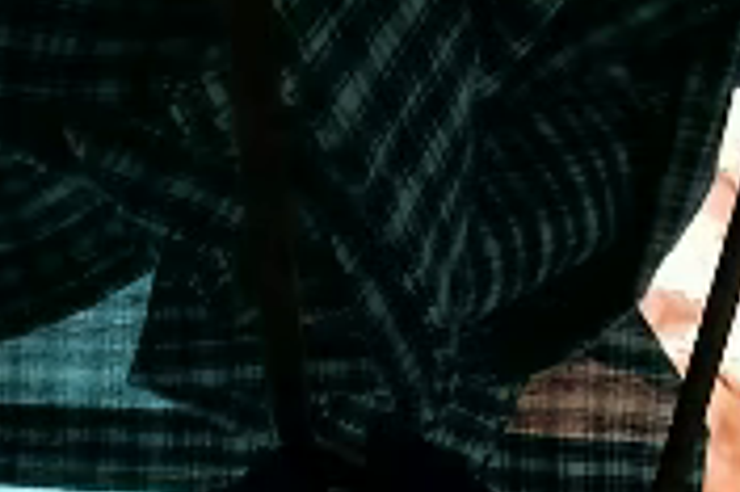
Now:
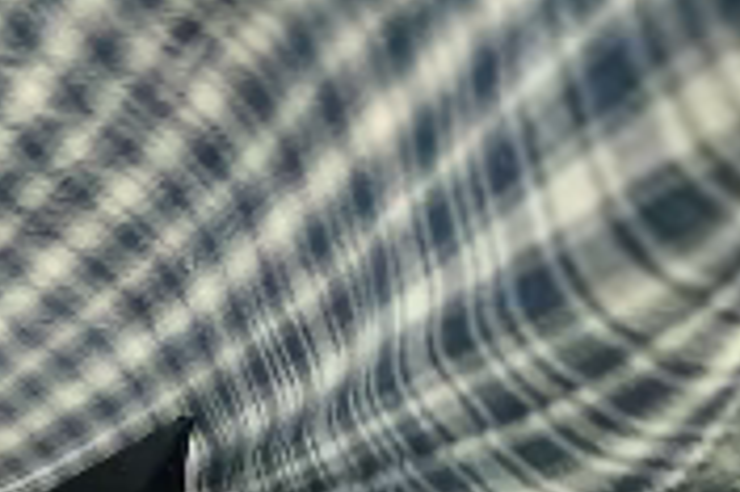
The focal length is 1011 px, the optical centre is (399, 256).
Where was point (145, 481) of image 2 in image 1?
on the gripper
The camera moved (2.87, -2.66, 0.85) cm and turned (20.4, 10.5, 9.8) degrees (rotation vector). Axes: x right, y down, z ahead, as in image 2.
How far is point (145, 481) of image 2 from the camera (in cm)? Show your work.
In image 1: it moves with the camera, so can't triangulate
Depth ~ 12.2 cm
